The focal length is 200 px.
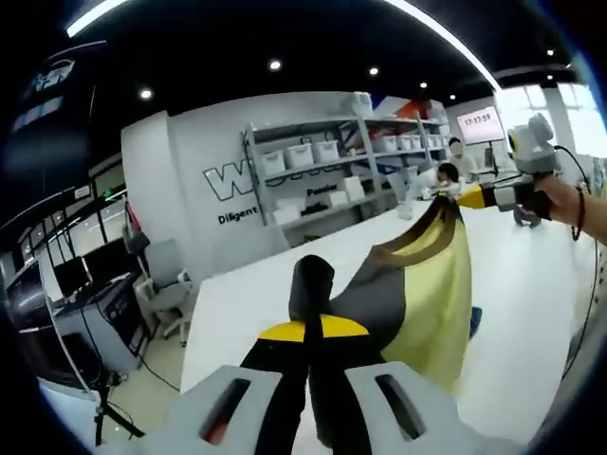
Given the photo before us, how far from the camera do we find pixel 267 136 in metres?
2.286

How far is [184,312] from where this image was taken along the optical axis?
169.2cm

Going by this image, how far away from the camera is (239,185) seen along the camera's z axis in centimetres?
250.2

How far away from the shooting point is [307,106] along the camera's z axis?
2.779 meters

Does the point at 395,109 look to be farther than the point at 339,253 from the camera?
Yes

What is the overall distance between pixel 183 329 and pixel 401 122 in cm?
424.7

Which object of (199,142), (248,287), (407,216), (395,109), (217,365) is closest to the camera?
(217,365)

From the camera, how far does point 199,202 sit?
7.516 ft

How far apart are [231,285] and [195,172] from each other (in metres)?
2.059

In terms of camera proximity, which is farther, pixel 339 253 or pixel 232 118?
pixel 232 118

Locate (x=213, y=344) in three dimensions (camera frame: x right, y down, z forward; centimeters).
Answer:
(-25.1, 31.4, 42.9)

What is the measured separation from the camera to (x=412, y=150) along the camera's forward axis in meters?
2.806

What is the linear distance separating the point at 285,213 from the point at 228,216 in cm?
85.0

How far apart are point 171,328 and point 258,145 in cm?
250.7

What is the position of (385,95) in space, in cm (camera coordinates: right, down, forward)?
(163.7, -277.7, 334.5)

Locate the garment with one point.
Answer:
[428,294]

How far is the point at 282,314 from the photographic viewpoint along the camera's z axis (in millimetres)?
524

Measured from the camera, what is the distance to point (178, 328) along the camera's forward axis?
5.521 feet
